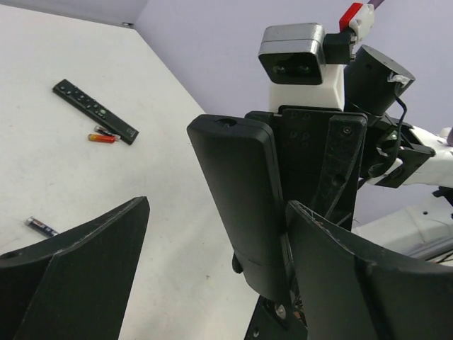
[INFO] the red battery near 101,139 left-right offset from the fingertips: 203 millimetres left
[INFO] the red battery near 101,139 approach-axis distance ahead of gripper: 248 millimetres
